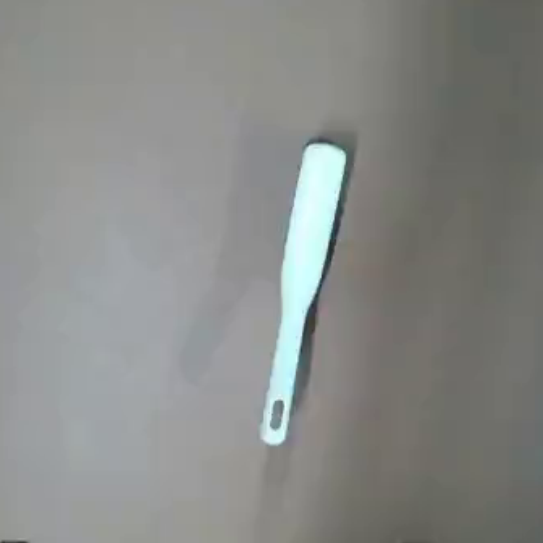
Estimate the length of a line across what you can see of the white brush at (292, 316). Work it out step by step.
Physical size ≈ 27.5 cm
Edge pixels: (267, 444), (327, 144)
Apparent size = √((327 − 267)² + (444 − 144)²) = 306 px
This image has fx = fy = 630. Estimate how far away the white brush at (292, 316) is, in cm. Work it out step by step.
Distance = focal length × physical size / apparent size = 630 × 27.5 / 306 = 56.6 cm
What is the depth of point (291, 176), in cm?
60.7
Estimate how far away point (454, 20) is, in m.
0.574
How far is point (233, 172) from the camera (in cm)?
60.8
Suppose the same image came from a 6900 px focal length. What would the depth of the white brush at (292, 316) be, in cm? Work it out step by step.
Distance = focal length × physical size / apparent size = 6900 × 27.5 / 306 = 620.1 cm
